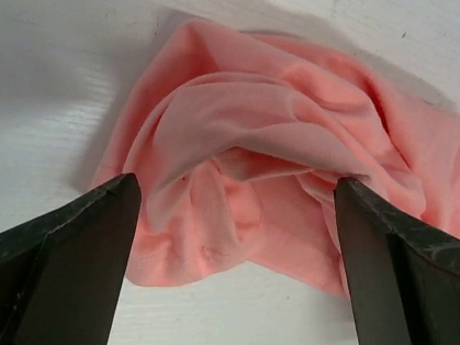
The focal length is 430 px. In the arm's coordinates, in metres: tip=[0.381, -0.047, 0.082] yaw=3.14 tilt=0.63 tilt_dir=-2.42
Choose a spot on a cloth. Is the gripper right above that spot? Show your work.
Cloth: pixel (238, 133)
Where the gripper would land: (219, 168)
Error right in the image ≈ 0.004 m
Error up in the image ≈ 0.018 m
Image right, in the arm's axes = (cos(yaw), sin(yaw)) = (cos(3.14), sin(3.14)) = (-1.000, 0.002)
Image up, in the arm's axes = (-sin(yaw), cos(yaw)) = (-0.002, -1.000)
Move = error right * image right + error up * image up = 0.004 * (-1.000, 0.002) + 0.018 * (-0.002, -1.000) = (-0.004, -0.018) m
Goal = tip + move = (0.381, -0.047) + (-0.004, -0.018) = (0.377, -0.065) m
Distance to move = sqrt((-0.004)^2 + (-0.018)^2) = 0.018 m
Lined up (within 0.02 m)? 0.018 < 0.02, so yes
